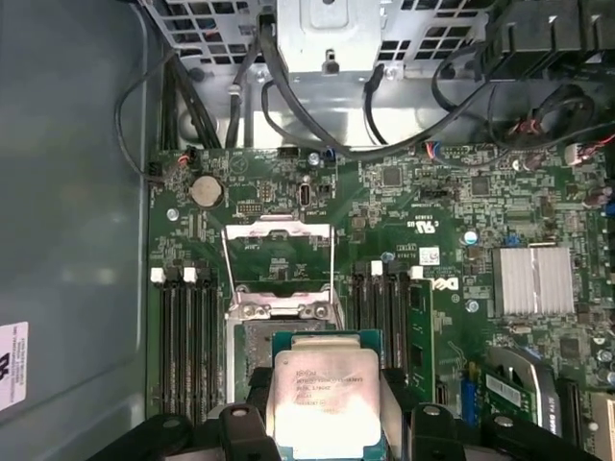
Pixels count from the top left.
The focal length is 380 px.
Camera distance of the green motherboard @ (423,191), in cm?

The depth is 25.1 cm.

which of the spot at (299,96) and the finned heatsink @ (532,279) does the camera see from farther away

the spot at (299,96)

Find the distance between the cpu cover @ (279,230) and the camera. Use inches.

Maybe 9.9 in.

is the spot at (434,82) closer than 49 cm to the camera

Yep.

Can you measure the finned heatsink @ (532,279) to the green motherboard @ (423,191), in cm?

roughly 8.6 cm

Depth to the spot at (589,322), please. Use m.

Its depth is about 0.241 m.

